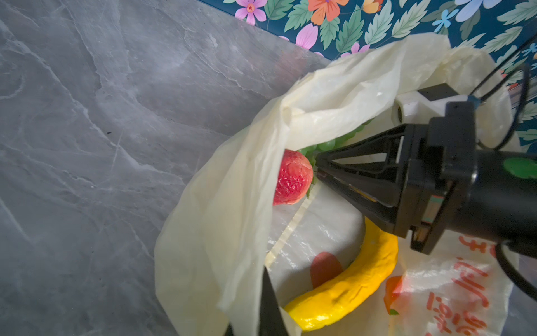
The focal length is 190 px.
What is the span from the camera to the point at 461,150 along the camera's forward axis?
100 mm

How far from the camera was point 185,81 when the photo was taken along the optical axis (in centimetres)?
22.5

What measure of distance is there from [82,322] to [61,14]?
0.276 meters

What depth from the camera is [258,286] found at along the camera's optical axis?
69 mm

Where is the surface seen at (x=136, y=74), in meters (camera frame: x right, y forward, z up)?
(-0.133, 0.204, 0.097)

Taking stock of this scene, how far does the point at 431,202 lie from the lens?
114 mm

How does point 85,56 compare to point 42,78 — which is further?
point 85,56

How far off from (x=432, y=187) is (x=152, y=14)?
1.140 ft

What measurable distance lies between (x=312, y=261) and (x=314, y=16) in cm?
39.3

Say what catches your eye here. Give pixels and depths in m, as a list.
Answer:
- red strawberry (291, 180): 0.167 m
- yellow banana (348, 287): 0.161 m

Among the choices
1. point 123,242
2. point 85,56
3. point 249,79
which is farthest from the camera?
point 249,79

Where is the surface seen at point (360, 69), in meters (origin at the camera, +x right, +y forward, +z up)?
(0.068, 0.124, 0.063)

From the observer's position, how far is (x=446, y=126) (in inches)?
4.39

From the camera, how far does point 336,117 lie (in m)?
0.116

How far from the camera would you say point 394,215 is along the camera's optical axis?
0.143 meters

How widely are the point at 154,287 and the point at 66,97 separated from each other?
0.571 ft

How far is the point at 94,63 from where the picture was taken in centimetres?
19.1

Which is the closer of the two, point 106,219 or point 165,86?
point 106,219
